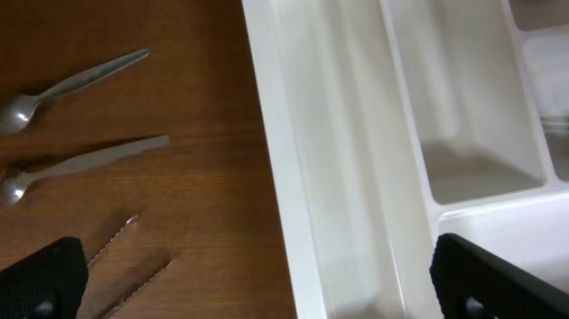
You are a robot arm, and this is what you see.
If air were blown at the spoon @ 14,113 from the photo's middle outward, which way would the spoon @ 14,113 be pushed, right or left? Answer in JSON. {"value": "left"}
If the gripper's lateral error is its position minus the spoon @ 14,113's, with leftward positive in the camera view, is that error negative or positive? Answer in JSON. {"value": "negative"}
